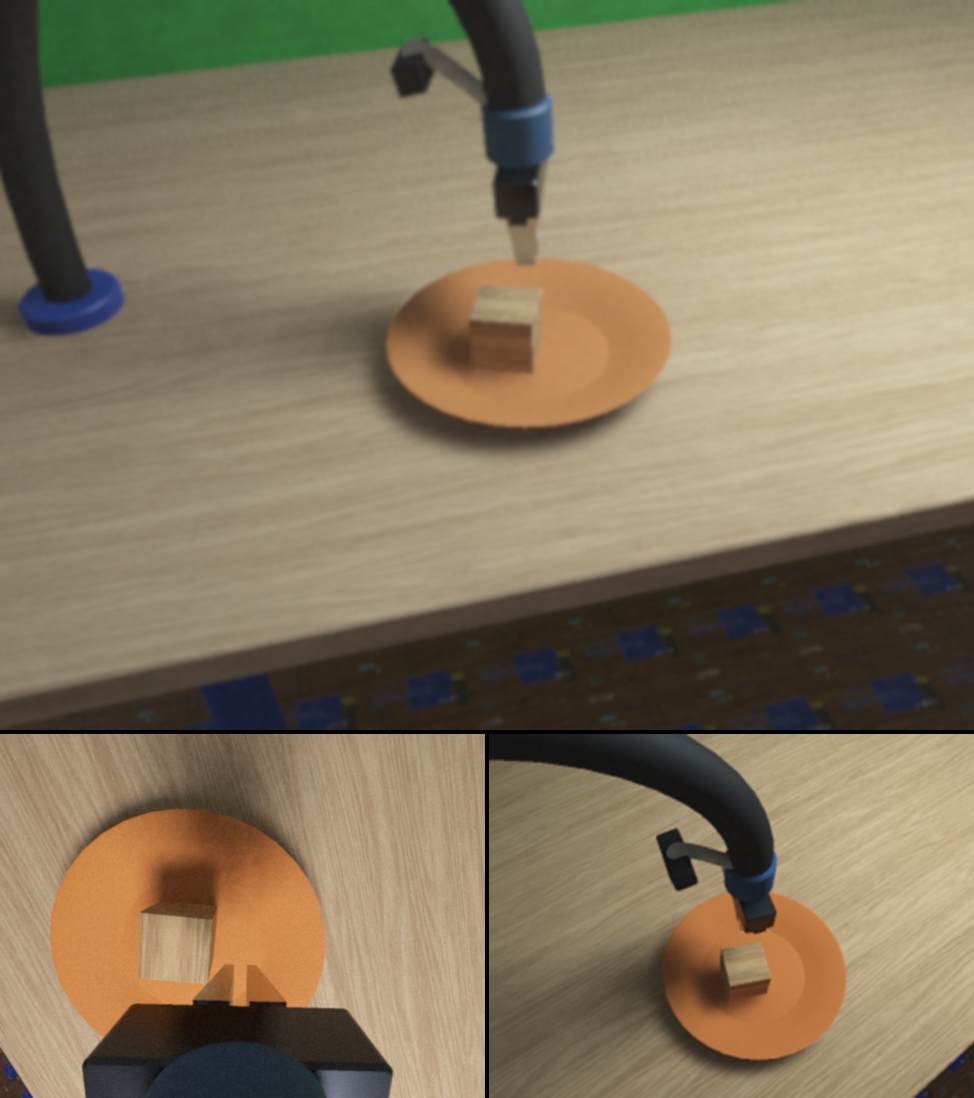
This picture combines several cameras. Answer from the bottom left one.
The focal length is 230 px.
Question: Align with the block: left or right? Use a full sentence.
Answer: To bring the tool in line with the block, nudge it left.

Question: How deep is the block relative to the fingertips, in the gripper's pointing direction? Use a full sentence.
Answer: Only counting the approach direction, the block is forward of the fingertip plane by 1.0 centimeters.

